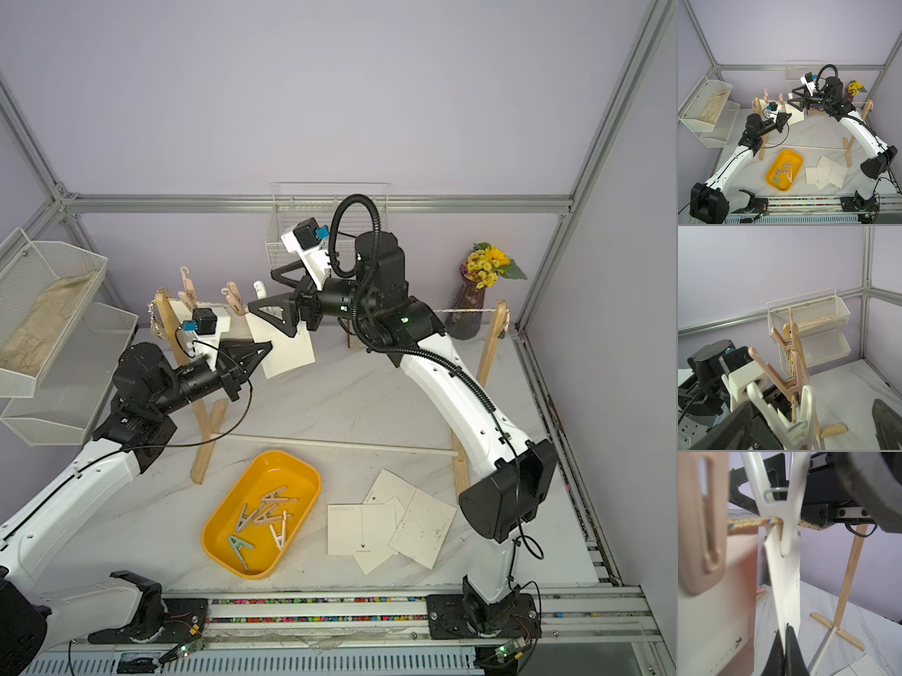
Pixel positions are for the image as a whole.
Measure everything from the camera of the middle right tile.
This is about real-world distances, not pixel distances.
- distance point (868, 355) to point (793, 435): 0.782m
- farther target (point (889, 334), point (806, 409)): Point (889, 334)
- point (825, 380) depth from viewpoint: 0.679m
